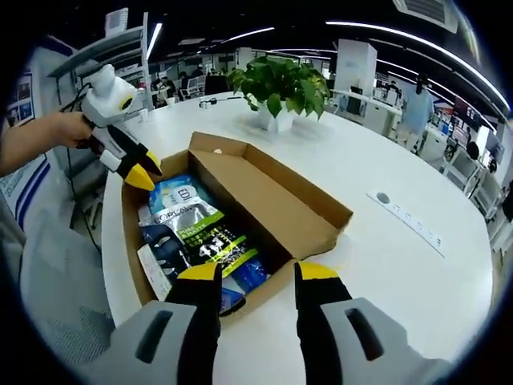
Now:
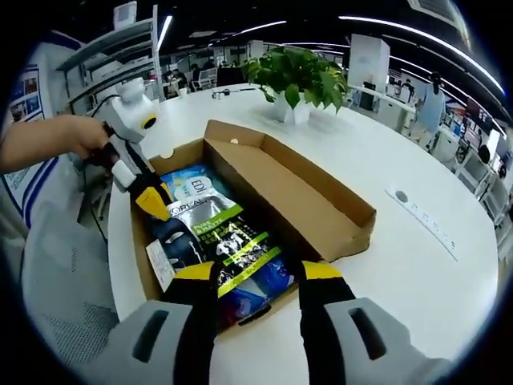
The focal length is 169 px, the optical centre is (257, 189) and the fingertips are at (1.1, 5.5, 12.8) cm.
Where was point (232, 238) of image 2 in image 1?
[214, 241]
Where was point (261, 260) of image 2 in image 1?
[239, 260]
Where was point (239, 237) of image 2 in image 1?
[220, 240]
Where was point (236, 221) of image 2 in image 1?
[218, 226]
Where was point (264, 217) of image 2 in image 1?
[243, 222]
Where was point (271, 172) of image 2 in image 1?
[251, 180]
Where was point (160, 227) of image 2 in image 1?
[150, 232]
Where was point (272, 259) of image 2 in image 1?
[250, 259]
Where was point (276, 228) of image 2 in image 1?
[256, 232]
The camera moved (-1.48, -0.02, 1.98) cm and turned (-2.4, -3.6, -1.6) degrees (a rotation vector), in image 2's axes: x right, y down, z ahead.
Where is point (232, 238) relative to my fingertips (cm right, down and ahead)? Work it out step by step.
In image 1: (214, 241)
Lens distortion: small
With the camera's turn undone = (214, 241) rotated by (2.4, 3.6, 1.6) degrees = (224, 232)
Shift in x = 224 - 232 = -8 px, too small to triangulate
Depth ≈ 18.2 cm
Right of the camera ≈ -2.8 cm
Down from the camera ≈ 5.5 cm
Offset = (right, down, depth) - fingertips = (-2.8, 5.5, 18.2) - (1.1, 5.5, 12.8) = (-3.9, 0.0, 5.4) cm
If I closed now, would that point be between the fingertips? no
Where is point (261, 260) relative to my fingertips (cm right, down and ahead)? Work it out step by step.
In image 1: (239, 260)
Lens distortion: too large to triangulate
Depth ≈ 15.9 cm
Right of the camera ≈ 0.4 cm
Down from the camera ≈ 7.0 cm
Offset = (right, down, depth) - fingertips = (0.4, 7.0, 15.9) - (1.1, 5.5, 12.8) = (-0.7, 1.5, 3.1) cm
If I closed now, would that point be between the fingertips? no
